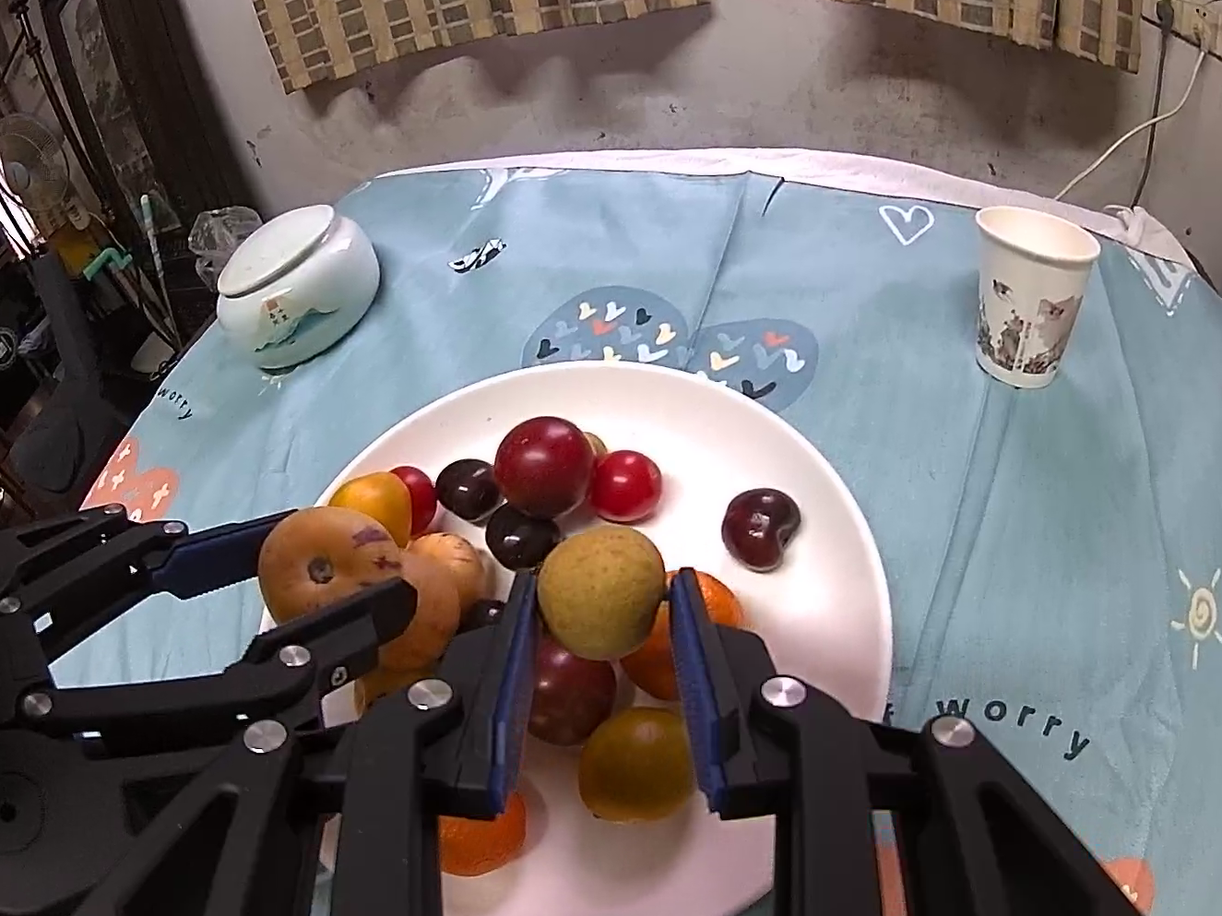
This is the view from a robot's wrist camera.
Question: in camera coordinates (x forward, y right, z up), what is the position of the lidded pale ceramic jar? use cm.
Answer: (34.0, -21.3, 10.3)

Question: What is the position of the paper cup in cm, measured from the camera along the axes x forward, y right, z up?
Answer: (21.2, 20.5, 7.0)

